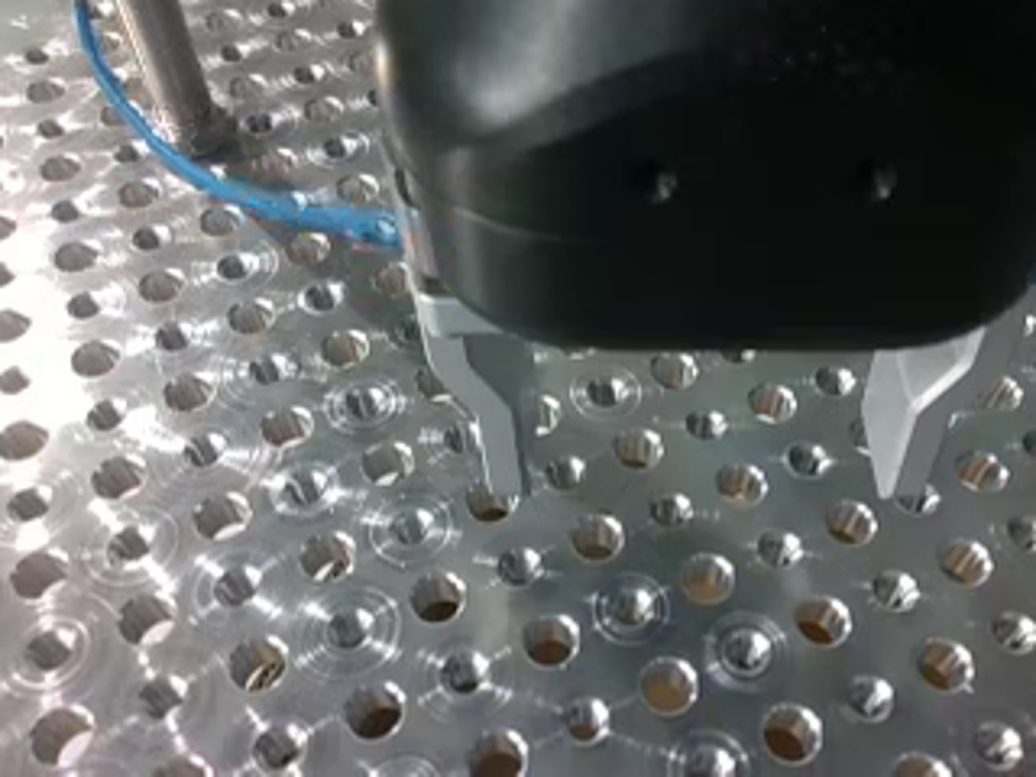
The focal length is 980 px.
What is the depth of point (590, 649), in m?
0.158
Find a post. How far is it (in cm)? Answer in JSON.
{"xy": [166, 63], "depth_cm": 19.9}
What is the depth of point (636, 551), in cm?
16.8
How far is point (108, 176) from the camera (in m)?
0.212
